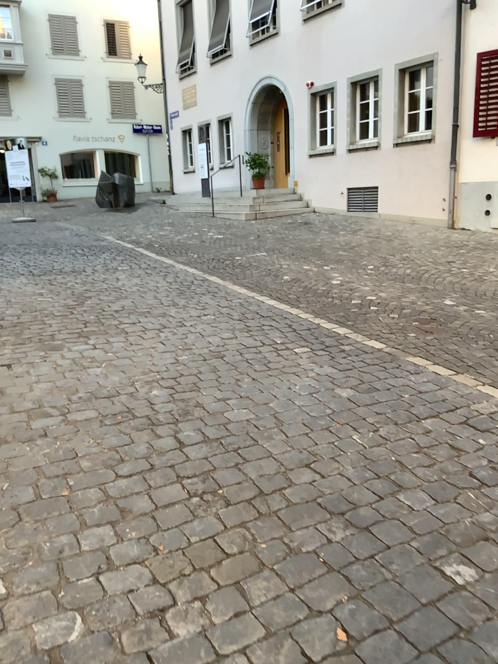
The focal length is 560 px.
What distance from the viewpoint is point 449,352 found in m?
4.27

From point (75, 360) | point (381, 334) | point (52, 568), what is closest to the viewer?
point (52, 568)

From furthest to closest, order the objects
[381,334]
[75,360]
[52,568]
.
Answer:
[381,334] > [75,360] > [52,568]

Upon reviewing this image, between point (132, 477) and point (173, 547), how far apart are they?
1.64 feet

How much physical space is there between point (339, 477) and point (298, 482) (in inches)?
8.0

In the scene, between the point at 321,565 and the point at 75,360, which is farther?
the point at 75,360

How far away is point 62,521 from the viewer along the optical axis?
2.10 metres

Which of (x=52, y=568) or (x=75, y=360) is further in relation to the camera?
(x=75, y=360)

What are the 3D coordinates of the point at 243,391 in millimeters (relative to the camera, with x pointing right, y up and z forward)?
(-25, -413, 3424)

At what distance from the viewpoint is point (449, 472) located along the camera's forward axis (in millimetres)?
2605

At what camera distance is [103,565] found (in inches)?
74.2

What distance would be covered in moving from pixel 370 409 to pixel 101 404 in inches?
61.0

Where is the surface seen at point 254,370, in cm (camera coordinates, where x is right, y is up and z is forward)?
(4, -31, 378)

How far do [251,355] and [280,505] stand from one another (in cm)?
191

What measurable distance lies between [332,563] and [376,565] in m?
0.15

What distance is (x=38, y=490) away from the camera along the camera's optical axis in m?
2.28

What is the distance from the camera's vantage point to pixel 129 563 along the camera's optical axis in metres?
1.91

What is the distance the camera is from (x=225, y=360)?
3967 millimetres

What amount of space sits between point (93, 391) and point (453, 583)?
86.6 inches

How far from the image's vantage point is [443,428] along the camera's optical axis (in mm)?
3062

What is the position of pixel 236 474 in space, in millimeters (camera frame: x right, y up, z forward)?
(-53, -670, 2484)

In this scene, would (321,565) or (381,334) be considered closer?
(321,565)

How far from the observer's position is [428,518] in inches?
88.0
